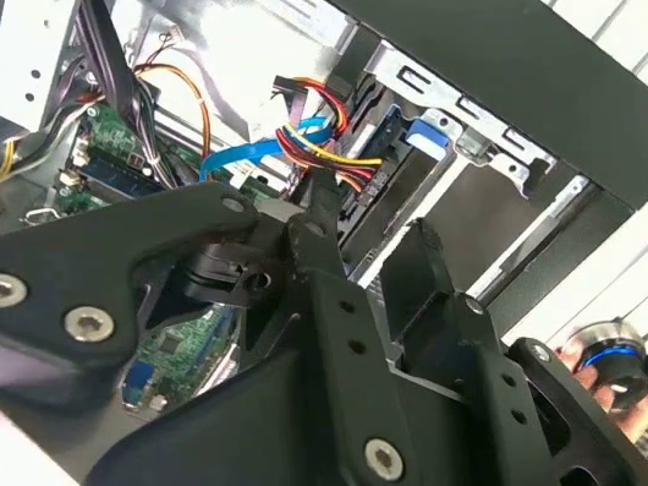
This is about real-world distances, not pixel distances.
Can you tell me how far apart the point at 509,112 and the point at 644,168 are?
2.30 inches

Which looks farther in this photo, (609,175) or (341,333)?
(609,175)

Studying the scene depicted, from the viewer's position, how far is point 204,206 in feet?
0.34

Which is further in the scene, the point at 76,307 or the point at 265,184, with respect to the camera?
the point at 265,184

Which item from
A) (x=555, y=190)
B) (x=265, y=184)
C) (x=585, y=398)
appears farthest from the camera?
(x=265, y=184)

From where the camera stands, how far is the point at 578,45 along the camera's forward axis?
15.8cm

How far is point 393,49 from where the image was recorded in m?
0.17

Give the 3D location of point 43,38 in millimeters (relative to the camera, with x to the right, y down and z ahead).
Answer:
(-102, -74, 177)

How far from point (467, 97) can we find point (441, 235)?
0.512 ft

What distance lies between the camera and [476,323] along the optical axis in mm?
113

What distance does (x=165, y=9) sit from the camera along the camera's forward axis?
0.32m

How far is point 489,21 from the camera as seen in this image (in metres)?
0.15

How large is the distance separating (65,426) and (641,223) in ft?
1.43

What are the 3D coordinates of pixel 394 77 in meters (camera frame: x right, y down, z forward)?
(0.025, -0.058, 0.171)

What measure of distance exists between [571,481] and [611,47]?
32.5 centimetres

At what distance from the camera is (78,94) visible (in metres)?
0.31

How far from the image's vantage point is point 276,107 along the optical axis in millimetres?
206

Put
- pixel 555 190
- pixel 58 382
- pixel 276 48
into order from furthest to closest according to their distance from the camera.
pixel 276 48, pixel 555 190, pixel 58 382

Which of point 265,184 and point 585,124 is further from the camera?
point 265,184

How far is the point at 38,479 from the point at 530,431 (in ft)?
0.24

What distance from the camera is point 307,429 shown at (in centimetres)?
7.0

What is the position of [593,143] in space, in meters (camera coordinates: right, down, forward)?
(0.098, -0.036, 0.174)
